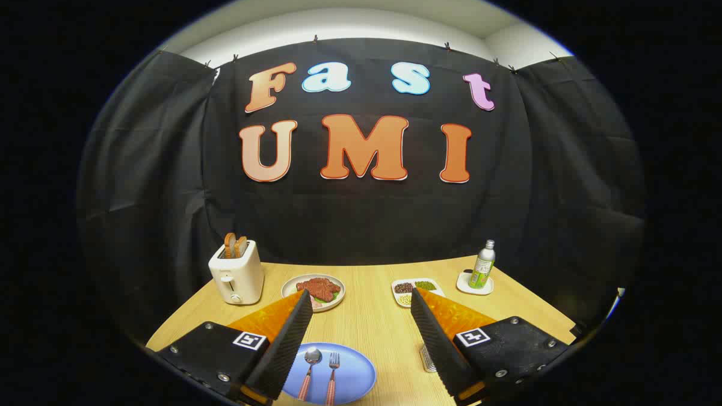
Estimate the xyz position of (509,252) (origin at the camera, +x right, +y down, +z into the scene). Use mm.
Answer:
(833, 302, 836)

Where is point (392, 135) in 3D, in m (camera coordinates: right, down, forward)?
(0.127, -0.313, 0.747)

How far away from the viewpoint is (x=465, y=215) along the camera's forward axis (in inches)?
31.57

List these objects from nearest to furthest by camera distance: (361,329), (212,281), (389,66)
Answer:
(361,329) → (212,281) → (389,66)

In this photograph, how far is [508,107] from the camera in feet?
2.353

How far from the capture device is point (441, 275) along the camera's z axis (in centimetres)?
61.5

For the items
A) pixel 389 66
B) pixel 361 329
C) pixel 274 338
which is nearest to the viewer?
pixel 274 338

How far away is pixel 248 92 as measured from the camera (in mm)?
708

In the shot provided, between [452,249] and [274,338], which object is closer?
[274,338]

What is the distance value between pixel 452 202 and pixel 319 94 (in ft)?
2.585

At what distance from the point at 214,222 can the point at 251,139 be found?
51.1 centimetres

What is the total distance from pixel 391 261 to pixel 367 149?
0.553 meters

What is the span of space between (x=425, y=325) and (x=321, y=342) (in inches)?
13.31

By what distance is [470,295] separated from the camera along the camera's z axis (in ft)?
1.555

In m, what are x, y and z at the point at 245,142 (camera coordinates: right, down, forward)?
(-0.521, -0.320, 0.749)

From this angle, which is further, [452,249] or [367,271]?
[452,249]

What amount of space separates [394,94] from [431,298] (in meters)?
0.869

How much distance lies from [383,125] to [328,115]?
23.0 centimetres

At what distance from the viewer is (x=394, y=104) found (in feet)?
2.393

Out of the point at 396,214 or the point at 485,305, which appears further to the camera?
the point at 396,214

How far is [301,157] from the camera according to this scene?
0.760 meters

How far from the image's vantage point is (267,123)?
0.737 meters

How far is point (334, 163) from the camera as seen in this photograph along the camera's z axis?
2.507 feet
